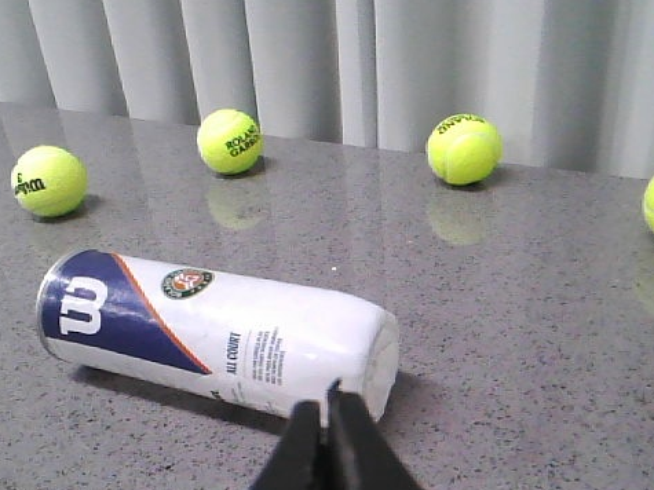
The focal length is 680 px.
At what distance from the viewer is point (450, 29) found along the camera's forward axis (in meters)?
0.688

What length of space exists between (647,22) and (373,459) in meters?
0.617

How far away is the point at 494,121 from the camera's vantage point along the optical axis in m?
0.695

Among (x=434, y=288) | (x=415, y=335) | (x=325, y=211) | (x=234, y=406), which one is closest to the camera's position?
(x=234, y=406)

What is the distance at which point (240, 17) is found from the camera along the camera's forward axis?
79.8 centimetres

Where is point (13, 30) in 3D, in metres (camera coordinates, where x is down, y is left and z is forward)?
(-0.314, 0.461, 1.005)

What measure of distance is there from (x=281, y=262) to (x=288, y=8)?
34.1cm

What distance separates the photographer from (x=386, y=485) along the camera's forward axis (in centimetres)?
8.3

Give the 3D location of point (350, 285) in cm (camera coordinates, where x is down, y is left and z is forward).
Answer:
(3.1, -1.8, 50.8)

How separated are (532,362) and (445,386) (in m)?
0.058

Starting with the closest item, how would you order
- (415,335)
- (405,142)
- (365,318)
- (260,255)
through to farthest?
1. (365,318)
2. (415,335)
3. (260,255)
4. (405,142)

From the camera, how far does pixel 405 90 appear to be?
72.0 cm

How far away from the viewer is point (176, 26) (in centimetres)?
86.3

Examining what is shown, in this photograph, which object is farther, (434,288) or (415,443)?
(434,288)

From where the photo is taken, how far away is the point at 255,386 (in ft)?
1.104

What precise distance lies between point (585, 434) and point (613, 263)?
0.191 metres

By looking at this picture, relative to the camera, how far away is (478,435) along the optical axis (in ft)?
1.188

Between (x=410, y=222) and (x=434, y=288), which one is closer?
(x=434, y=288)

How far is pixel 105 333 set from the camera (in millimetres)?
373

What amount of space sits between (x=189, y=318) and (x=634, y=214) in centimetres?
40.5

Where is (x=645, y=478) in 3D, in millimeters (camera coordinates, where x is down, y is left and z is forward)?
(113, -153, 330)

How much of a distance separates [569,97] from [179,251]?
39.2 centimetres

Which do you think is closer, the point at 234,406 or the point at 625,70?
the point at 234,406
